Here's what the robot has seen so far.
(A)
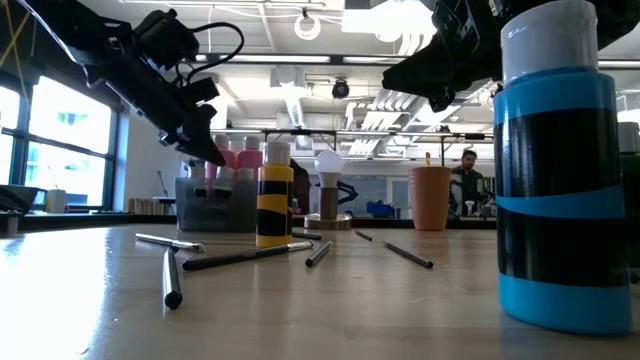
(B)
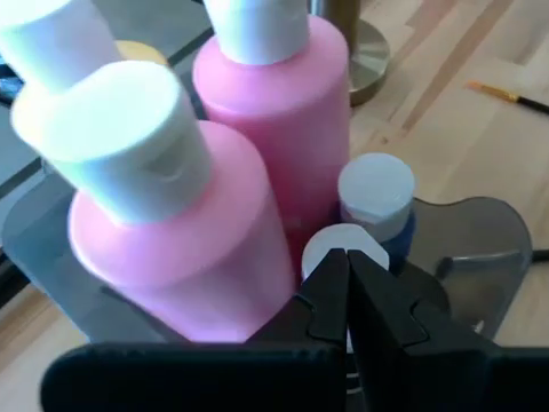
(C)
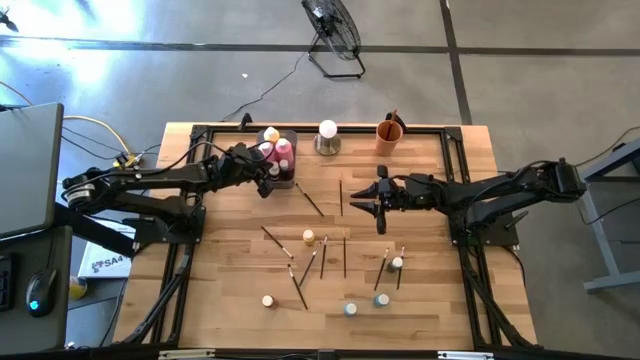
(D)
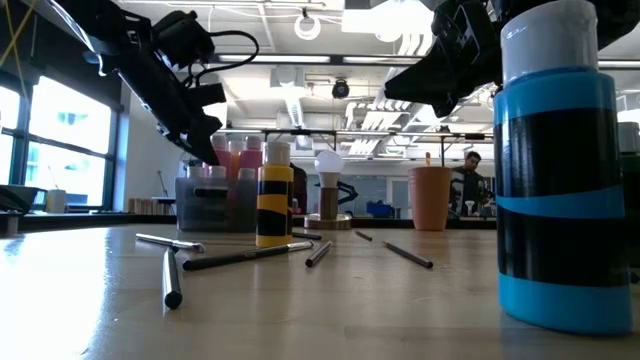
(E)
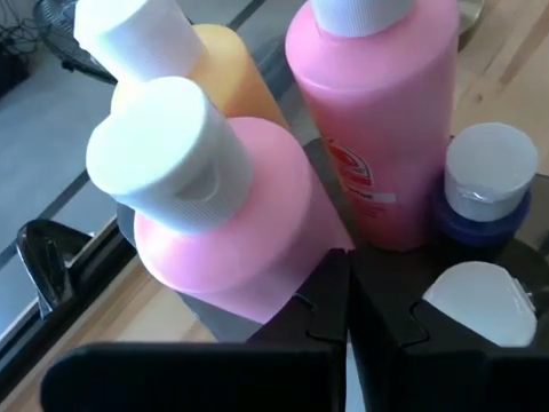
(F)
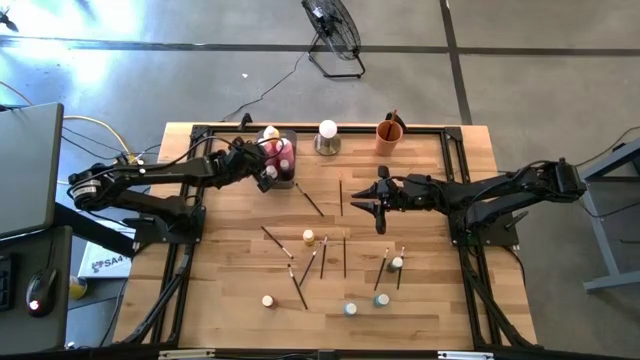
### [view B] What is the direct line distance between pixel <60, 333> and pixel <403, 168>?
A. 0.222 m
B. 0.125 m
A.

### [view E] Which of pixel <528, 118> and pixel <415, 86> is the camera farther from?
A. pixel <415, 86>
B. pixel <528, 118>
B.

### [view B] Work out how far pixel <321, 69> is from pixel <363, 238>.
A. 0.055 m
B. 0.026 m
A.

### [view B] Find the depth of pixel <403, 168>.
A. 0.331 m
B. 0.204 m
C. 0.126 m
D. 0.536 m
C.

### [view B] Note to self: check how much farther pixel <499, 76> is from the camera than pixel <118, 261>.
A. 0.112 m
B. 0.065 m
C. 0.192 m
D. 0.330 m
C.

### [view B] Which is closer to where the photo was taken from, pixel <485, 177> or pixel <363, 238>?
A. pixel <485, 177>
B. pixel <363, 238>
B.

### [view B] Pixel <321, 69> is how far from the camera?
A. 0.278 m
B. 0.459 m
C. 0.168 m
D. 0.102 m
D.

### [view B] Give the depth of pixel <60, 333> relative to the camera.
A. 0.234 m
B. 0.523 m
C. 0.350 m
A.

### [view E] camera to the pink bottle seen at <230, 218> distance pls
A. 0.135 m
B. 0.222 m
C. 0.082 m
C.

